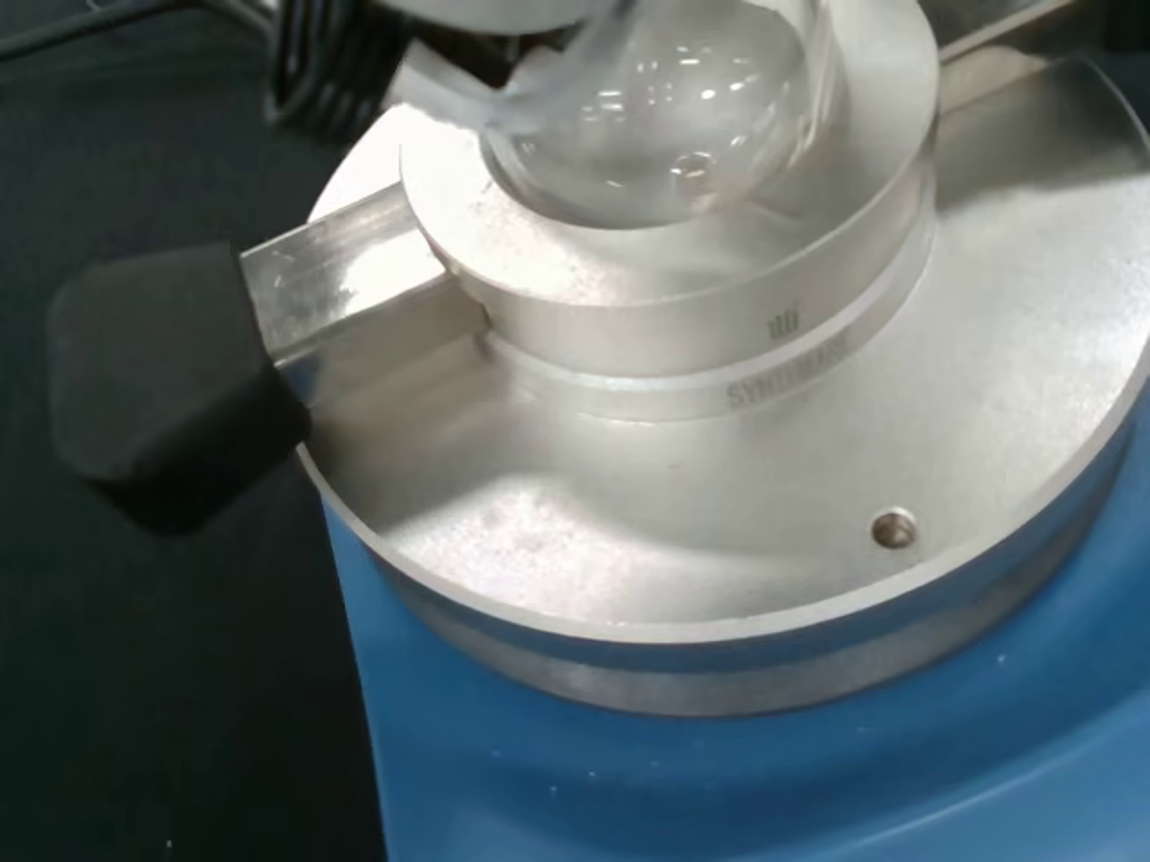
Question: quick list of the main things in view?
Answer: stirrer-like blue base, round silver plate, clear rounded glass, black handle grip

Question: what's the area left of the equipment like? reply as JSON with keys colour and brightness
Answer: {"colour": "black", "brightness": "dark"}

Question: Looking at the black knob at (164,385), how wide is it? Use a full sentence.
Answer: Measured across, the black knob at (164,385) comes to 0.030m.

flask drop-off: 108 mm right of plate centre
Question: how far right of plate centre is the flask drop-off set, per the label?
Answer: 108 mm

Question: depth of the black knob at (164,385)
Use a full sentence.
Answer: Measured from the camera, the black knob at (164,385) is 0.154m away.

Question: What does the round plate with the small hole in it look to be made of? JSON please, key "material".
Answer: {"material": "metal"}

